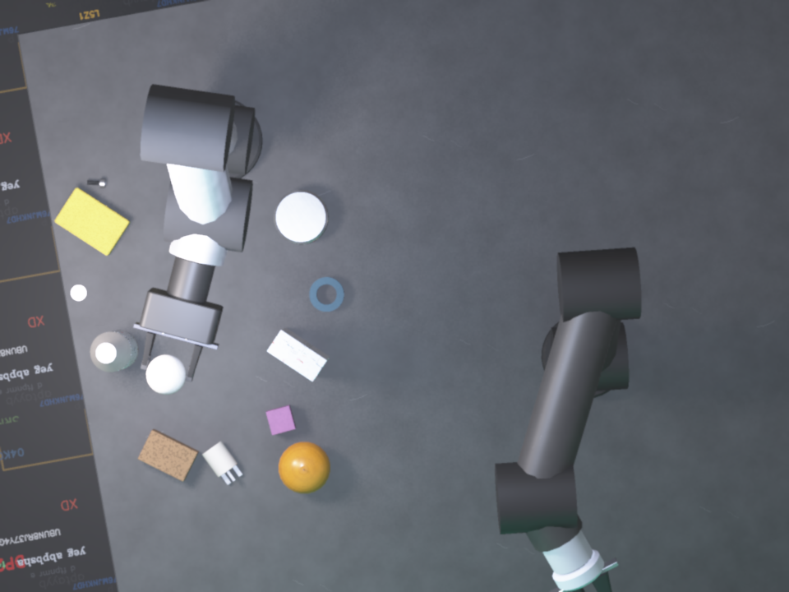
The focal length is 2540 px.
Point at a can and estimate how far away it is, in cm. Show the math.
Position in the image: (301, 217)
Opposite edges: (274, 217), (328, 217)
Apparent size = 328 - 274 = 54 px
True size ~ 8.4 cm
Distance from the camera = focal length * true size / apparent size = 2540 * 8.4 / 54 = 395.1 cm
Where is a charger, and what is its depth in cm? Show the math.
Position in the image: (221, 461)
Opposite edges: (211, 447), (234, 479)
Apparent size = sqrt((234 - 211)**2 + (479 - 447)**2) = 39 px
True size ~ 6.2 cm
Distance from the camera = focal length * true size / apparent size = 2540 * 6.2 / 39 = 403.8 cm
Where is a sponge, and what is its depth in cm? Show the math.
Position in the image: (92, 221)
Opposite edges: (65, 203), (119, 238)
Apparent size = sqrt((119 - 65)**2 + (238 - 203)**2) = 64 px
True size ~ 10.0 cm
Distance from the camera = focal length * true size / apparent size = 2540 * 10.0 / 64 = 396.9 cm
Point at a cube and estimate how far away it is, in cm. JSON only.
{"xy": [280, 419], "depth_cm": 394.8}
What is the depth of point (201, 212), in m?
3.515
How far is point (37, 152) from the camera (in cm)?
473.7
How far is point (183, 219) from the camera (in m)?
3.541
